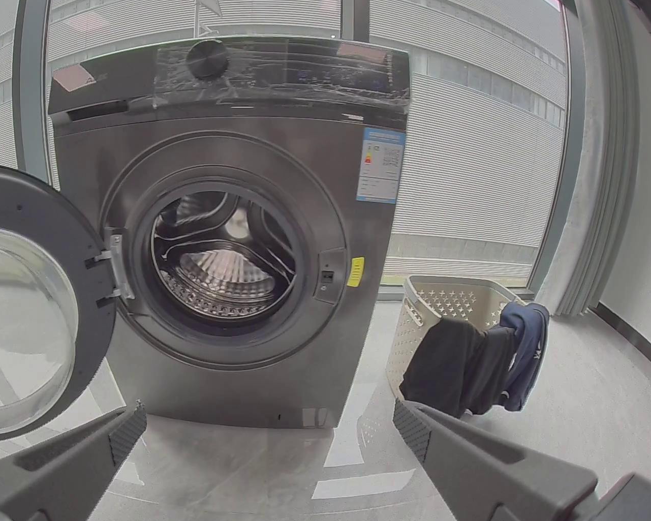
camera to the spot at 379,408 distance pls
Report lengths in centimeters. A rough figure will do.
74 centimeters
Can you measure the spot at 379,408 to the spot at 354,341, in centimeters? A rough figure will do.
38 centimeters
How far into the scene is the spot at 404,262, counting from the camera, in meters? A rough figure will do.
1.42 meters
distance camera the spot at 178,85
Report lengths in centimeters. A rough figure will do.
29 centimeters
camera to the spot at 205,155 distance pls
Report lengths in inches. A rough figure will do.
14 inches
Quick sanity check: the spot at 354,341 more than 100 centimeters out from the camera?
Nope
